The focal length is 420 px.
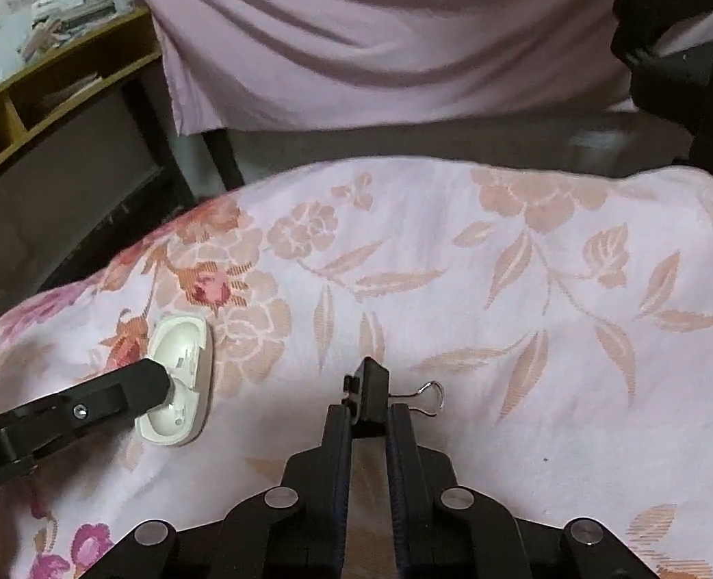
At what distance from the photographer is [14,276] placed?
35.73 inches

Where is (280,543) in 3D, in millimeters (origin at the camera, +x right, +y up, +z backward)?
(-14, -47, -67)

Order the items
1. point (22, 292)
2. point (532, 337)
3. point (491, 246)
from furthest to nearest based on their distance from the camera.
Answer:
1. point (22, 292)
2. point (491, 246)
3. point (532, 337)

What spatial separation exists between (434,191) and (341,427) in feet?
0.367

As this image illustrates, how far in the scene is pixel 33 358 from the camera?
191 millimetres

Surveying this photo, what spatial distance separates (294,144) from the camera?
44.76 inches

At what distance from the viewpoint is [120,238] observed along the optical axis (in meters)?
1.212

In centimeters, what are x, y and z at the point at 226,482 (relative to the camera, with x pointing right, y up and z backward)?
(-4.3, -6.2, -12.2)

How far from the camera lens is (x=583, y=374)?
11.2 centimetres

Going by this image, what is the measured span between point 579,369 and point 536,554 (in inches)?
2.67

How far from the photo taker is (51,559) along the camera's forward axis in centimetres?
10.1

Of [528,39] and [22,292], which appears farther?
[22,292]

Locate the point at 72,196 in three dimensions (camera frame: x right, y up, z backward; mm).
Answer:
(-878, 298, -1063)

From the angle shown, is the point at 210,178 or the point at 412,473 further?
the point at 210,178

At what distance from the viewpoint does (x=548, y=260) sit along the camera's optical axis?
13.9 centimetres

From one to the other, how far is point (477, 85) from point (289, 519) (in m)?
0.883

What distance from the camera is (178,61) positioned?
913 millimetres

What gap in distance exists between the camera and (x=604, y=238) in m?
0.134

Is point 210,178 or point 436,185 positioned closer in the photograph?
point 436,185

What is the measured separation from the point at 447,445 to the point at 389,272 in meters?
0.072

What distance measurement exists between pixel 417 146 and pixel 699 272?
3.174ft

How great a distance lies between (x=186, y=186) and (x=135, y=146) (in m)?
0.249

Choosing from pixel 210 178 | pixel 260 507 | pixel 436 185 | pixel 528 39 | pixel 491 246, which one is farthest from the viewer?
pixel 210 178
